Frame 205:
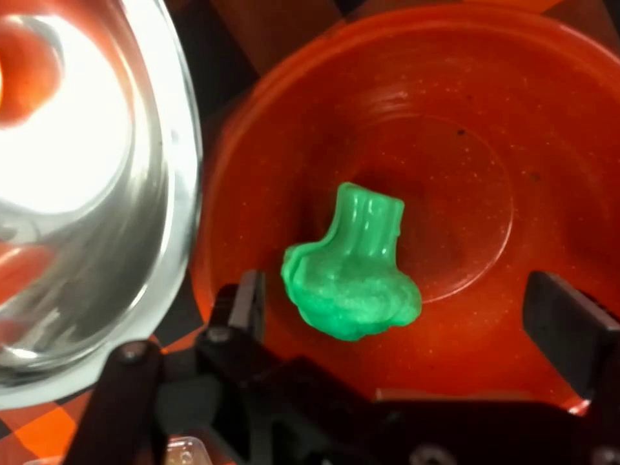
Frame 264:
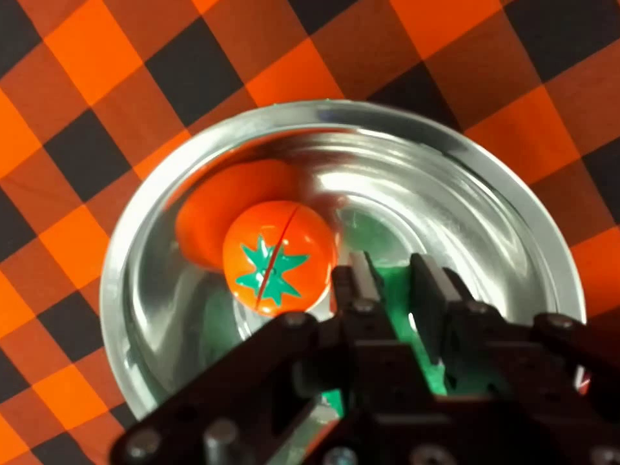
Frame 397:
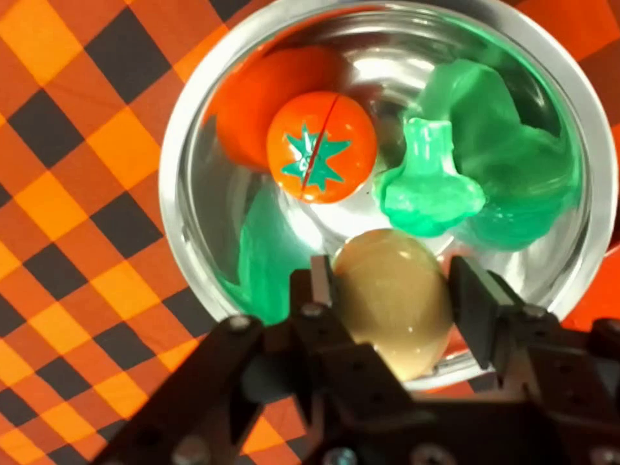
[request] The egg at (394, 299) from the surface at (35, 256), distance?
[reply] 0.314 metres
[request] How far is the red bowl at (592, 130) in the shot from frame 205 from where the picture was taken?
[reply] 0.154 metres
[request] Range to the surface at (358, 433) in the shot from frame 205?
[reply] 0.079 metres
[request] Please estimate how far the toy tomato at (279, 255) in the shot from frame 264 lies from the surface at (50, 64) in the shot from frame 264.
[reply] 0.168 metres
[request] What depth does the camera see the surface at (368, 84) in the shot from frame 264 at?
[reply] 0.235 metres
